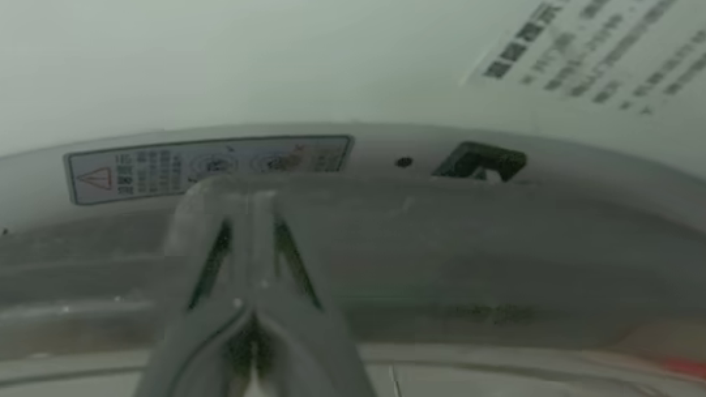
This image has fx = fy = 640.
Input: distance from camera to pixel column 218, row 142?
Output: 6.0 inches
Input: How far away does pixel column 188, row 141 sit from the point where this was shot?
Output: 5.9 inches
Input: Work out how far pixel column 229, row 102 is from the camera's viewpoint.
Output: 5.7 inches
